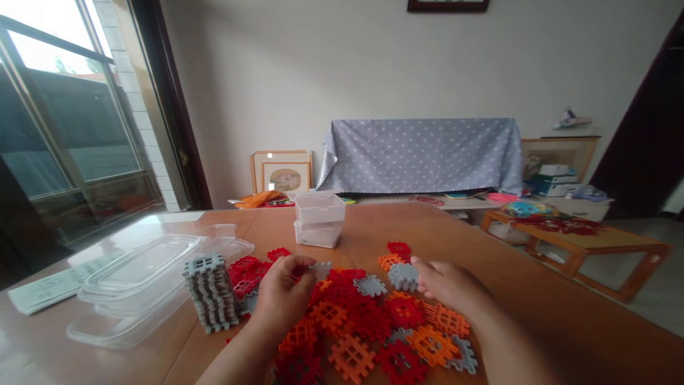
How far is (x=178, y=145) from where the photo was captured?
123.9 cm

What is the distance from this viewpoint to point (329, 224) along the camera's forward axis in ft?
1.81

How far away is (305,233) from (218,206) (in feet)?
4.57

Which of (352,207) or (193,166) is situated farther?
(193,166)

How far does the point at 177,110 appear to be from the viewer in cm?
117.3

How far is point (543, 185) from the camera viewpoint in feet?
6.39

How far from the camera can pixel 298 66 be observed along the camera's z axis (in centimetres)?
136.1

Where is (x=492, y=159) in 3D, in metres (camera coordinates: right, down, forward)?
(1.118, -0.333, 1.693)

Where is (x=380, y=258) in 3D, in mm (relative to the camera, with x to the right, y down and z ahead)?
(92, 219, 544)

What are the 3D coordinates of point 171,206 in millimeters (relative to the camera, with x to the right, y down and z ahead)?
(-1325, 142, 1517)

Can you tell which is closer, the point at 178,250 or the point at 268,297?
the point at 268,297

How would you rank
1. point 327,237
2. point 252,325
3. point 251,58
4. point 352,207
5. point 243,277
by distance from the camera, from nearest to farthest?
point 252,325
point 243,277
point 327,237
point 352,207
point 251,58

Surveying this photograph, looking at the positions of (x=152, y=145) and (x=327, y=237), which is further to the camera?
(x=152, y=145)

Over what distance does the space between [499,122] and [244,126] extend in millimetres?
1819

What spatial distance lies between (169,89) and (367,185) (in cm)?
148.3

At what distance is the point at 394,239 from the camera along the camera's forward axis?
66.4cm

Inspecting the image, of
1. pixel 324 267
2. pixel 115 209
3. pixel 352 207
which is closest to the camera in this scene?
pixel 324 267

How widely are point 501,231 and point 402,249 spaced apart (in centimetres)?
178.6

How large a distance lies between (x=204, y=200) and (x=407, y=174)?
5.220 feet

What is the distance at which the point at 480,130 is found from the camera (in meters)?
1.58

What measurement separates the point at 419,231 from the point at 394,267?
0.942 ft

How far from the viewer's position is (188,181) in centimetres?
137.0

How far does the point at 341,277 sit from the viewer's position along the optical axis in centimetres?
44.8
